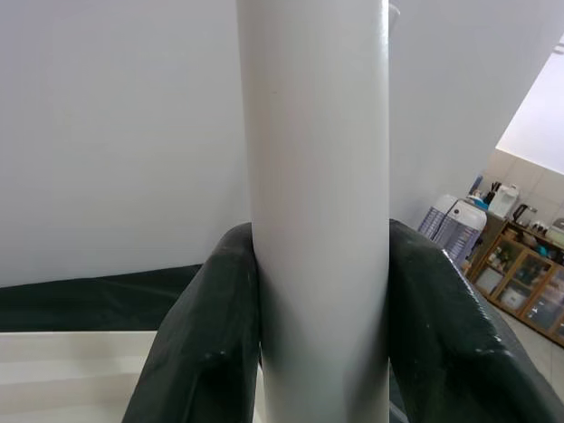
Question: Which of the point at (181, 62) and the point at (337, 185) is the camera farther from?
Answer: The point at (181, 62).

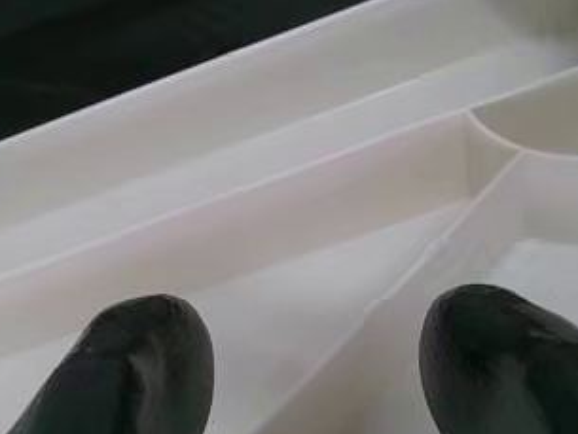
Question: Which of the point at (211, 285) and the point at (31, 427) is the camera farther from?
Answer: The point at (211, 285).

